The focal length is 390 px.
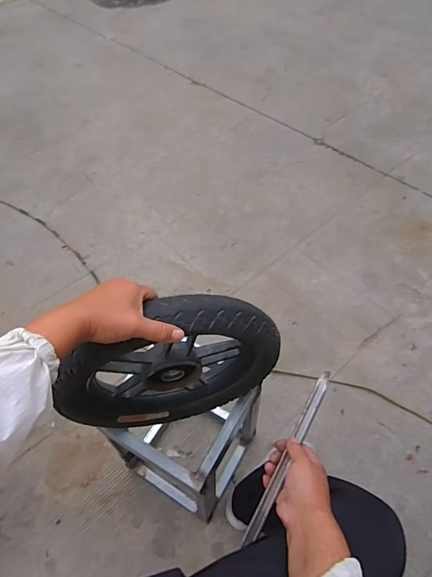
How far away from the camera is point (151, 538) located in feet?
2.848

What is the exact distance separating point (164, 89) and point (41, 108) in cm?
65.4

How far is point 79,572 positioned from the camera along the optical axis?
2.731 ft

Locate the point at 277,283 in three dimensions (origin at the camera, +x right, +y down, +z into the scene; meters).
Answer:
(0.204, -0.015, 1.298)

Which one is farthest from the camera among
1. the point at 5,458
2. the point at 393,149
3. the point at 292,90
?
the point at 292,90

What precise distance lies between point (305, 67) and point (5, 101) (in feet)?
5.500

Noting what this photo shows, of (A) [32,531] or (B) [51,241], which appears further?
(B) [51,241]

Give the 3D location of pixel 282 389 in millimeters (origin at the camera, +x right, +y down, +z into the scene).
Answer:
(181, 276, 1067)

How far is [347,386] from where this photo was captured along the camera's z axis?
106.5cm

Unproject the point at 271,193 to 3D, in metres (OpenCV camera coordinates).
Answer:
(0.222, -0.378, 1.564)

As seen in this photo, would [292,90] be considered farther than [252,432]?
Yes

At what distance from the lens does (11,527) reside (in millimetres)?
888

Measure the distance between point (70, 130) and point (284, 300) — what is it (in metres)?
1.355

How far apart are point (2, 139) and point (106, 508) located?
5.655ft

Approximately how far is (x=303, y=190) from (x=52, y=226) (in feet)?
3.233

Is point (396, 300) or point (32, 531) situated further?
point (396, 300)

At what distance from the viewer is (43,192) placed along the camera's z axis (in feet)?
5.251

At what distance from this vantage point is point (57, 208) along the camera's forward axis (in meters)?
1.540

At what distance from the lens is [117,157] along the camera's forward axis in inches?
67.50

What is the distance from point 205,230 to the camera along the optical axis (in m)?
1.439

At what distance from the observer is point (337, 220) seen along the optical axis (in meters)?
1.464

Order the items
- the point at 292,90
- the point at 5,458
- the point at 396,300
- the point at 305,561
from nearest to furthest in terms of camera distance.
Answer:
the point at 5,458, the point at 305,561, the point at 396,300, the point at 292,90

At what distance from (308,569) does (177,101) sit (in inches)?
82.75
